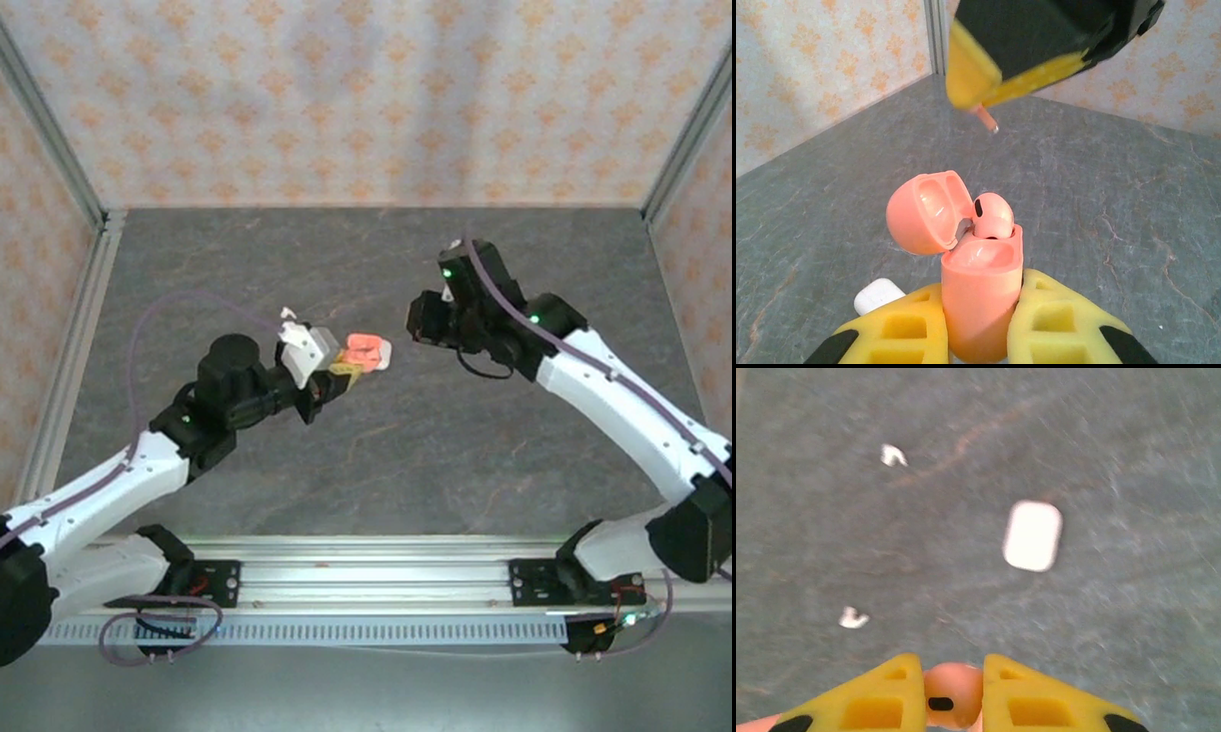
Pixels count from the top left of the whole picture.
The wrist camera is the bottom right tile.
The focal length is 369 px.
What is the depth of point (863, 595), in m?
0.419
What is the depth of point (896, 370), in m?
0.458
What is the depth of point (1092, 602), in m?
0.302
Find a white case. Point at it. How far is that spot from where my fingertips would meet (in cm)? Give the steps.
Where the fingertips would meet: at (957, 674), depth ≈ 9.3 cm
White case: at (1031, 535), depth ≈ 31.7 cm
Ahead = object depth - fingertip depth = 31.7 - 9.3 = 22.4 cm
Right of the fingertips ≈ 6.5 cm
Down from the fingertips ≈ -3.5 cm
Total distance = √(ahead² + right² + down²) = √(22.4² + 6.5² + (-3.5)²) = 23.6 cm
